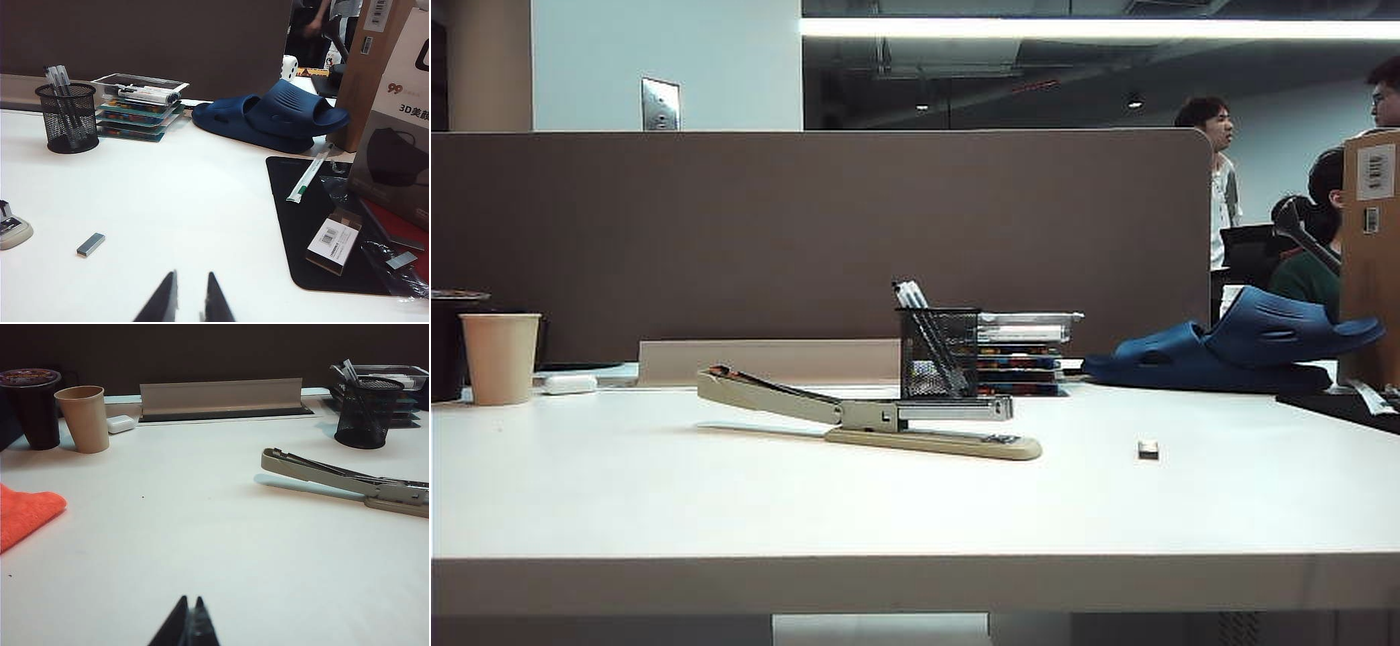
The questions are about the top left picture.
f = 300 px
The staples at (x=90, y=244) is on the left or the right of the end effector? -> For the staples at (x=90, y=244), it's left.
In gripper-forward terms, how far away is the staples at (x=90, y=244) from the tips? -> The staples at (x=90, y=244) is 16.5 cm ahead.
